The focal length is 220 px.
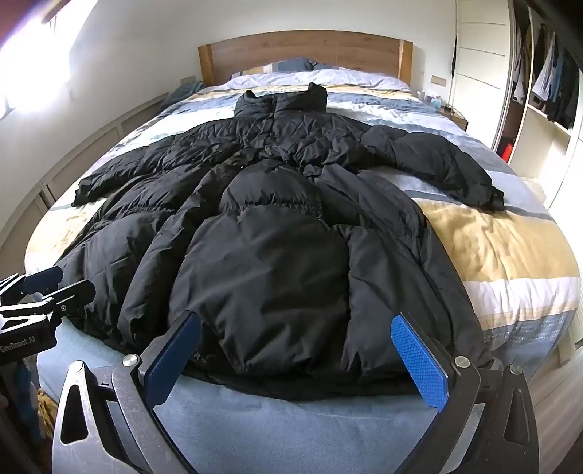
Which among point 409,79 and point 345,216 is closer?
point 345,216

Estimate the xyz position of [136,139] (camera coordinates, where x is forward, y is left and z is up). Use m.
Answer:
(0.638, 0.628, 0.422)

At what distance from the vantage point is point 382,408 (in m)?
0.165

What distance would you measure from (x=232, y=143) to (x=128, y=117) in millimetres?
1710

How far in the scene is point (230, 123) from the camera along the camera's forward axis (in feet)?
1.578

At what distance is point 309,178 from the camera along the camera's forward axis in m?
0.320

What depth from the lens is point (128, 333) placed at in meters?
0.133

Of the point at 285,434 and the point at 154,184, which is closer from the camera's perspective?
the point at 285,434

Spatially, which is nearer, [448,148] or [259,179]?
[259,179]

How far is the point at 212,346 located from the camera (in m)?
0.143

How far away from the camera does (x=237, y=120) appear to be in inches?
19.31

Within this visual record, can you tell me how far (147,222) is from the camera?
22.3 cm

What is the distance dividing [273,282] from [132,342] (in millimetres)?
130

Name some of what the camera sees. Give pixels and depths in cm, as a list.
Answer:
- nightstand (452, 113): 135.1 cm
- long black puffer coat (277, 233): 19.6 cm

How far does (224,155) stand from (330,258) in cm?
29.5

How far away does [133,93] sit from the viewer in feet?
3.759

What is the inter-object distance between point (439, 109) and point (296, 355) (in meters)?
2.188

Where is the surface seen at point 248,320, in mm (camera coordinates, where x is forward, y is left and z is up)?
(144, 32, -49)
